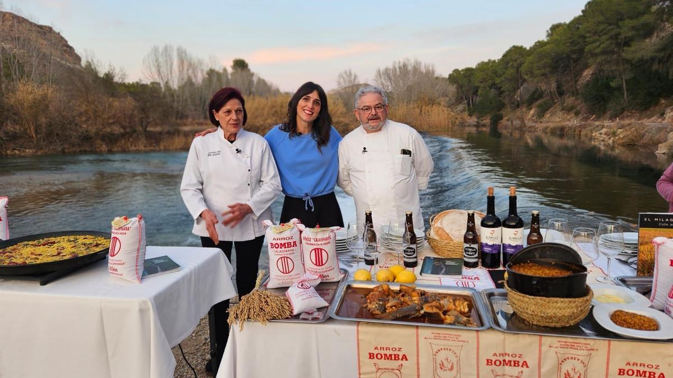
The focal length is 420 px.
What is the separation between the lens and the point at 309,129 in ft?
11.3

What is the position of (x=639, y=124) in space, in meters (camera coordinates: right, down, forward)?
(15.08, -3.21, 20.66)

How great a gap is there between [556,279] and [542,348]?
0.86 feet

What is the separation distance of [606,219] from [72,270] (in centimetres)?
846

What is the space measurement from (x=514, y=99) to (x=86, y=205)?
4844 cm

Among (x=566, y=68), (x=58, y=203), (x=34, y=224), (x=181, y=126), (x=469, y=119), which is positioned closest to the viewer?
(x=34, y=224)

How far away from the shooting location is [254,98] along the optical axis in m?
26.2

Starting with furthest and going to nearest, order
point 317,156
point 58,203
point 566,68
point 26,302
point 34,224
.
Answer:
1. point 566,68
2. point 58,203
3. point 34,224
4. point 317,156
5. point 26,302

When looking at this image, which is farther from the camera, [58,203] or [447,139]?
[447,139]

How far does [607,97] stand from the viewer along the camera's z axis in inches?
1187

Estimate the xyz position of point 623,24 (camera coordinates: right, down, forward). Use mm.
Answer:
(18689, -10684, 27000)

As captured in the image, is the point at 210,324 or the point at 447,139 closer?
the point at 210,324

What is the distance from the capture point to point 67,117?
79.3 feet

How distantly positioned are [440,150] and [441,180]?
14.9 feet

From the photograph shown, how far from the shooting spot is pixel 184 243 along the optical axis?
899 cm

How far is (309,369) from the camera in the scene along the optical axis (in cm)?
168

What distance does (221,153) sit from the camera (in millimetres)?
3016

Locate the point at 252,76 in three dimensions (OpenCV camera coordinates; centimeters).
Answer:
(-803, -1079, 3975)

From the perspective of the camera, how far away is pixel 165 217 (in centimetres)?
1128

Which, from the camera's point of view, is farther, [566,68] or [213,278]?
[566,68]

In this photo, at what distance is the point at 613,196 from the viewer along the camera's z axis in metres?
9.78

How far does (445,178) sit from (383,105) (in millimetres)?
9708

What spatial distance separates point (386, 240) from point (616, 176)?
494 inches
